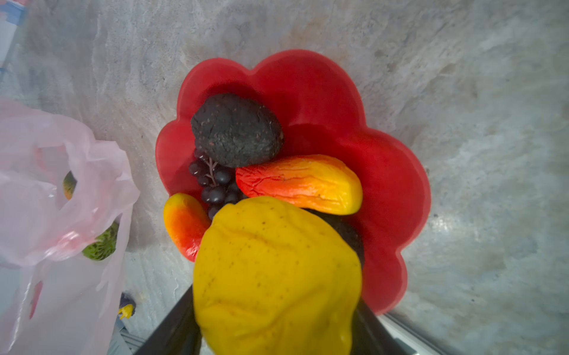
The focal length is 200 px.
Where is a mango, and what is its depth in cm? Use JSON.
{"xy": [313, 181], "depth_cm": 15.7}
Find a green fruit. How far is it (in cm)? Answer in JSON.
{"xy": [97, 252], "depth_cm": 37.8}
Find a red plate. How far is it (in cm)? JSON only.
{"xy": [297, 82], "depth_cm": 14.7}
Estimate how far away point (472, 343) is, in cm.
19.4
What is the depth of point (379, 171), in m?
0.15
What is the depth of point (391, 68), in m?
0.15
